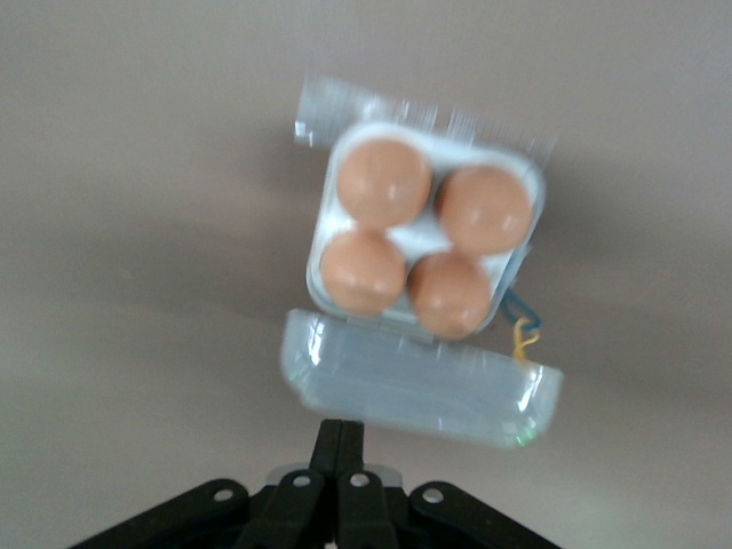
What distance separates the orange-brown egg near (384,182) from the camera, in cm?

Somewhere near 20.6 cm.

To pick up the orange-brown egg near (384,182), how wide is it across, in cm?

Roughly 4.6 cm.

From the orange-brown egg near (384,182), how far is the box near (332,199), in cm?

About 3.4 cm apart.

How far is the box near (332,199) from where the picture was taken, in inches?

8.9 in or so.

